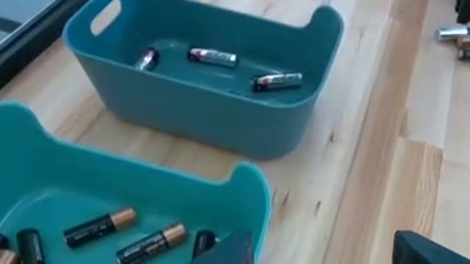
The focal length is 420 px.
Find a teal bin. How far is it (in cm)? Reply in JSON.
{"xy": [187, 98], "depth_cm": 31.6}
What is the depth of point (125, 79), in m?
0.32
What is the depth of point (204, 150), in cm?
36.7
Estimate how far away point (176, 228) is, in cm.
30.5
